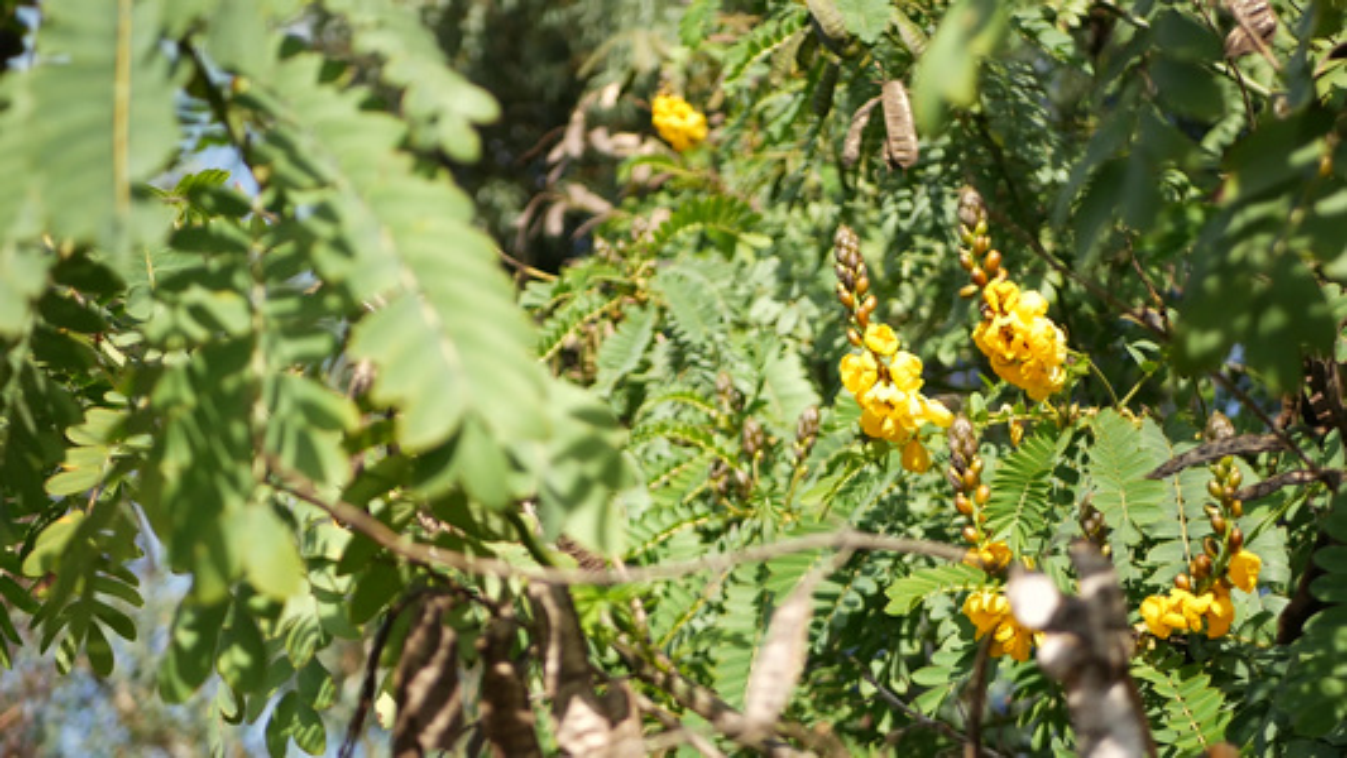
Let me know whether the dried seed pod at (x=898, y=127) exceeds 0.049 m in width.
No
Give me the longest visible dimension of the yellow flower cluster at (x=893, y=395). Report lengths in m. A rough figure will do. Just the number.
0.1
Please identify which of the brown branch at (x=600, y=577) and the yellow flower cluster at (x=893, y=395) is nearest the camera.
brown branch
